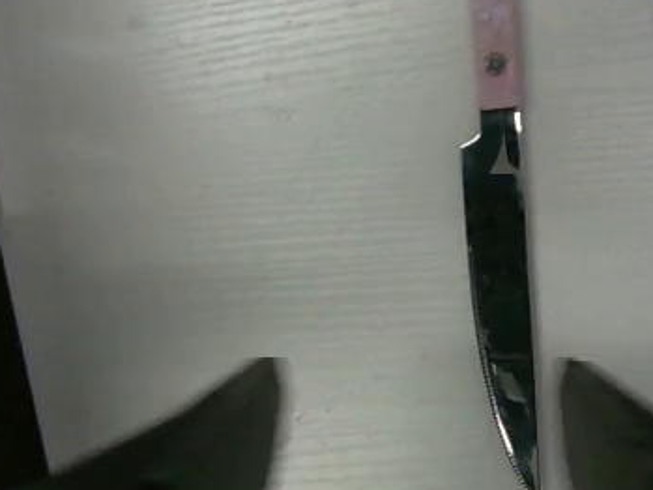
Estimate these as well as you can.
- distance camera to the spot at pixel (393,75) (cm): 21
- range to the pink-handled knife at (502,264) (cm): 21
- measured distance the spot at pixel (506,45) to the pink-handled knife at (502,264) (cm): 6
- viewer distance to the spot at pixel (45,419) (cm): 26
